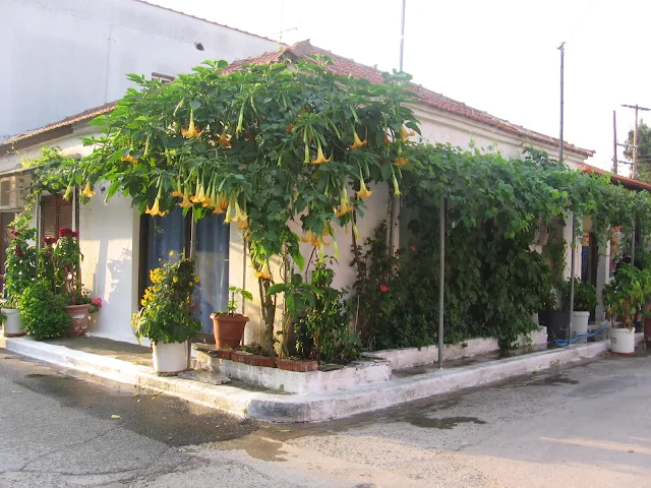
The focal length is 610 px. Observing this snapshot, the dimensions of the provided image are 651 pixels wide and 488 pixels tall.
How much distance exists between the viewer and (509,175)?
27.1 ft

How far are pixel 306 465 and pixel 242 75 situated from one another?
4.09 metres

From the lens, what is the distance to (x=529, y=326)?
1026 cm

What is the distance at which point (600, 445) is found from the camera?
5590 millimetres

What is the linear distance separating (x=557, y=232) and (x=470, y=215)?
4.82 m

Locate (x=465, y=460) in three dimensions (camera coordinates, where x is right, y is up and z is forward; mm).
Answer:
(1186, -1834, 5137)

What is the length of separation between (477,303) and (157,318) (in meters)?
5.07

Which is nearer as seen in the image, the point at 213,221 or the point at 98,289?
the point at 213,221

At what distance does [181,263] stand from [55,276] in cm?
399

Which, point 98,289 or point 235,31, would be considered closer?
point 98,289

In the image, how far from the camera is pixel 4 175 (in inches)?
453

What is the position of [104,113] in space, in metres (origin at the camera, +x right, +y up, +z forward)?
(-3.64, 2.15, 9.96)

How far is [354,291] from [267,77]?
319 centimetres

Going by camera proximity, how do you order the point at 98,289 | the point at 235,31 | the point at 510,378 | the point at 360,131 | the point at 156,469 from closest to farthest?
the point at 156,469
the point at 360,131
the point at 510,378
the point at 98,289
the point at 235,31

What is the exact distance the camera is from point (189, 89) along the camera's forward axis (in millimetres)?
6652

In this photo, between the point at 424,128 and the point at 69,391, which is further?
the point at 424,128

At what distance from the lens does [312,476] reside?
4699 millimetres

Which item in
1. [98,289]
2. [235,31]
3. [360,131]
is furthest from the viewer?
[235,31]

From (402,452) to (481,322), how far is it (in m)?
4.97

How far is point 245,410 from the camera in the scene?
6262 mm

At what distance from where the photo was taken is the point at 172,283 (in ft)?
24.2

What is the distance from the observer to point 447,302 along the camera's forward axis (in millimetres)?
9023

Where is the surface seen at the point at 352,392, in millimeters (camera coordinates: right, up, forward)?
(299, -1651, 6707)
